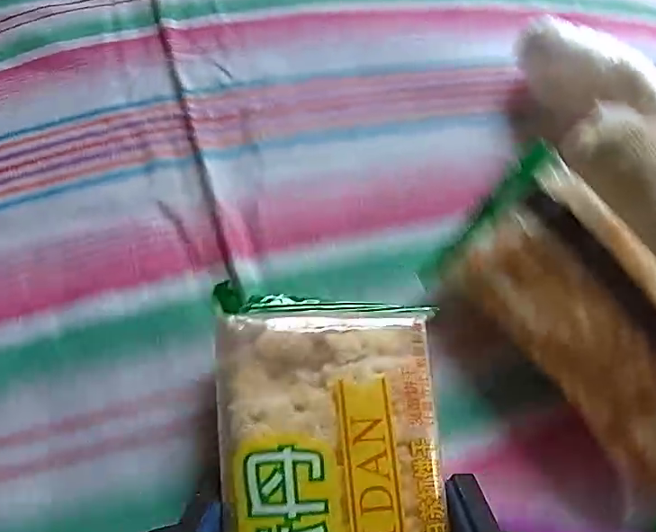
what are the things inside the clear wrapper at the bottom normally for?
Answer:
They're for eating as a snack.
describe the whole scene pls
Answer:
The camera looks at a wrinkled cloth with pink, green, white and blue stripes. A clear packet of pale crackers sits at the bottom between dark gripper tips, and a blurry brownish packet with a green end is on the right. Something off-white and rounded is in the upper right corner.
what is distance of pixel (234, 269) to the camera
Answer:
151 millimeters
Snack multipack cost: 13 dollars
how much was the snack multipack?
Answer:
13 dollars
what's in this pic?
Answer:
A clear packet of crackers with a green and yellow label lies on striped fabric, with another blurry green-edged packet beside it.
